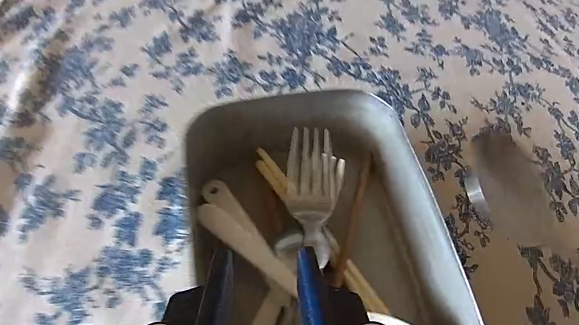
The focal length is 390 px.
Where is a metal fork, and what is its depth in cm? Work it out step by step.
Location: (314, 169)
Opposite edges: (286, 193), (336, 200)
Size in pixels = sqrt((336 - 286)^2 + (200 - 193)^2) = 50 px
True size: about 3.1 cm
Distance from the camera = focal length * true size / size in pixels = 390 * 3.1 / 50 = 24.2 cm
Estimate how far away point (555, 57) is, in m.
0.348
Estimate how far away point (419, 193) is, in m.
0.197
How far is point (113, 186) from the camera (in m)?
0.256
